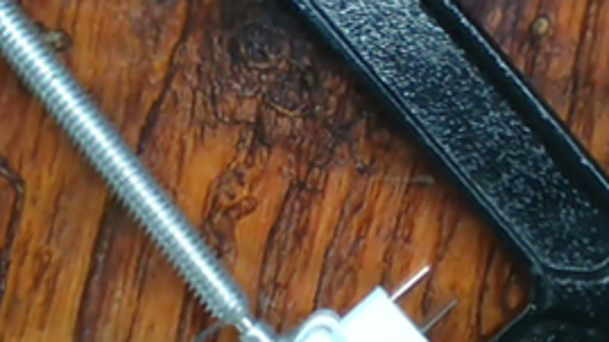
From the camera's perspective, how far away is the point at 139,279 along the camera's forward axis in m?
0.368

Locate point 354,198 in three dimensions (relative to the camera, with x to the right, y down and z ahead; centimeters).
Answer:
(1.8, 1.0, 36.4)

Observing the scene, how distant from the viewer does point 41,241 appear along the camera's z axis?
371 mm

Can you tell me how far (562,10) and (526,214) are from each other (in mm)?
74

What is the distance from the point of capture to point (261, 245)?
14.39 inches

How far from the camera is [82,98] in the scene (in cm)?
35.1

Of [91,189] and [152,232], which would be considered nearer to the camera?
[152,232]

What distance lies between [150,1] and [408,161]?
10.9 centimetres

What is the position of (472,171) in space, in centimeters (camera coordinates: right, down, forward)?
(5.8, 0.0, 34.9)

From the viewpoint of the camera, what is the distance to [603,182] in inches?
13.55

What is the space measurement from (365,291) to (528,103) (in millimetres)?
87

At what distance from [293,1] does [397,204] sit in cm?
8.0

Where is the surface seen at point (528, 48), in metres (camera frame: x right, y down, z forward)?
(0.080, -0.043, 0.360)

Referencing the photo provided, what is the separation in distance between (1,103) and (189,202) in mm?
77

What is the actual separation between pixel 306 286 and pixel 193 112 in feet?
0.244

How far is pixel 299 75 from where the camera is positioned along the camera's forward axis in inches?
14.42

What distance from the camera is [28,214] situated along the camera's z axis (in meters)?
0.371

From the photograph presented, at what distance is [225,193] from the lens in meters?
0.367

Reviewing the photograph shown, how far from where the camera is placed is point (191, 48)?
1.210 ft
